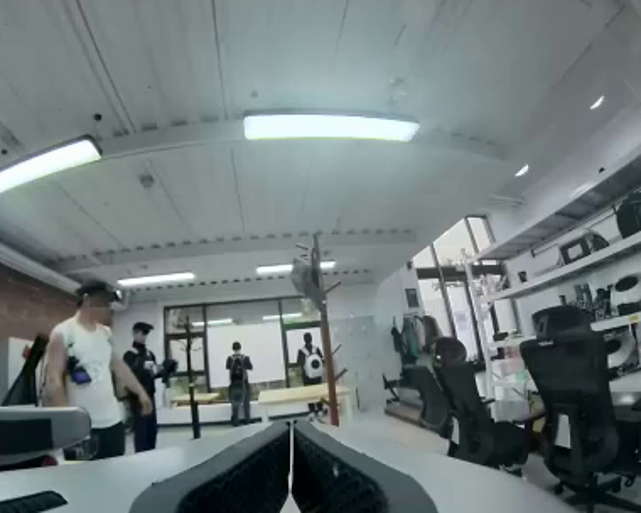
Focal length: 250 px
From the camera, how far is point (x=139, y=196)?
[A] 7 feet [B] 3 feet

A

Is point (x=88, y=377) nearer to the point the photo was taken from than point (x=142, y=135)?
[A] No [B] Yes

B

What's the depth of point (x=177, y=194) in this frame?
[A] 8 feet [B] 4 feet [C] 2 feet

A

